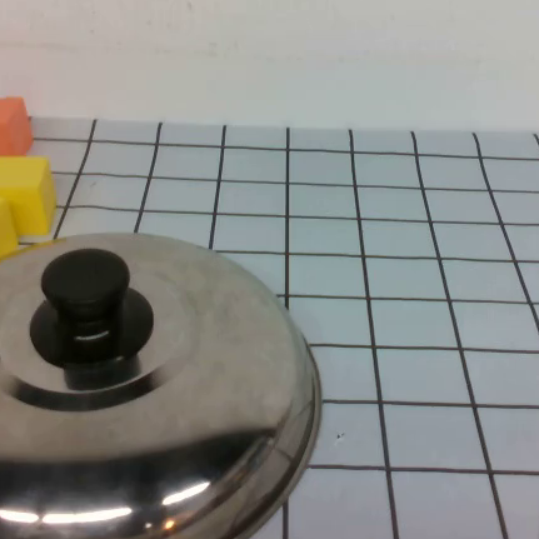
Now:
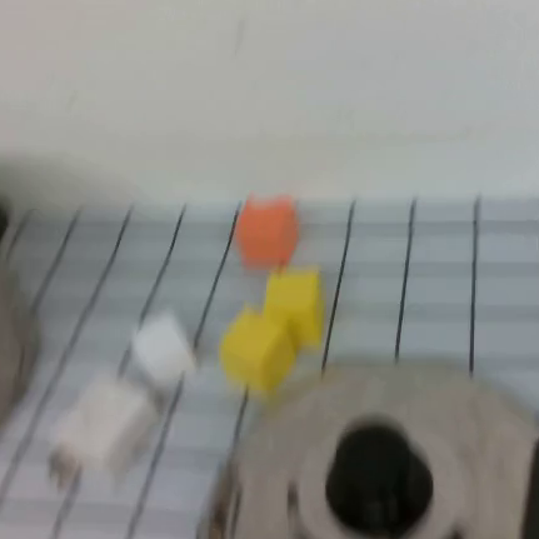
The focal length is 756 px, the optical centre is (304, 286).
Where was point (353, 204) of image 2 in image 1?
[94, 122]
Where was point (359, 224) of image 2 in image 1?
[101, 140]
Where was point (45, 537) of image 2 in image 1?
out of view
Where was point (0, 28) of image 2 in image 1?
out of view
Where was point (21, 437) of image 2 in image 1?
out of view
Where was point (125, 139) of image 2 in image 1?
out of view
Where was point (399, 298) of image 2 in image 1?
[139, 199]
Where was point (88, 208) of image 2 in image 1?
out of view
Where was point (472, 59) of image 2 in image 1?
out of view
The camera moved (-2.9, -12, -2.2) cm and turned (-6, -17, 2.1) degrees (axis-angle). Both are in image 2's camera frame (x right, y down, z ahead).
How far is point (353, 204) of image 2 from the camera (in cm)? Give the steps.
Same point in image 1: (94, 122)
Lens distortion: small
Corrected for the turn = (94, 122) rotated by (6, 17, -2.1) degrees = (314, 48)
Parallax in y = 48 − 204 = -156 px
Pixels from centre = 48 − 286 = -238 px
Depth = (focal length × move down − pixels from centre × move ahead) / parallax = (756 × (-12) − (-238) × (-2.2)) / (-156) = (-9072 − 523.6) / (-156) = -9595.6 / (-156) = 61.5 cm
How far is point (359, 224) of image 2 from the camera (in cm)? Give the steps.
Same point in image 1: (101, 140)
Lens distortion: small
Corrected for the turn = (101, 140) rotated by (6, 17, -2.1) degrees = (321, 66)
Parallax in y = 66 − 224 = -158 px
Pixels from centre = 66 − 286 = -220 px
Depth = (focal length × move down − pixels from centre × move ahead) / parallax = (756 × (-12) − (-220) × (-2.2)) / (-158) = (-9072 − 484) / (-158) = -9556 / (-158) = 60.5 cm
